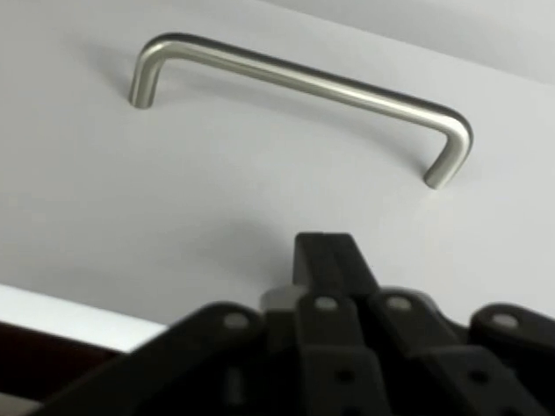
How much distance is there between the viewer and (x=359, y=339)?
4.51 inches

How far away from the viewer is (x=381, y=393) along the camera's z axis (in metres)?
0.096

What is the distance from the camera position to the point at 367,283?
0.142 m

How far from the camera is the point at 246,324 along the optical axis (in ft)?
0.391

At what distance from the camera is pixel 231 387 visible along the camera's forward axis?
0.120m

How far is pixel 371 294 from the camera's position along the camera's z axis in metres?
0.137

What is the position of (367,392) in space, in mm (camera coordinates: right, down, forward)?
(13, 27, 96)

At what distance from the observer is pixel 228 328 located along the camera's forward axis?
0.117 metres

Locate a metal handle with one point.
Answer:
[306,82]

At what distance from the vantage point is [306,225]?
0.194 m

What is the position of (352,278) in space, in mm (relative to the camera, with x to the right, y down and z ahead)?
(16, 15, 143)
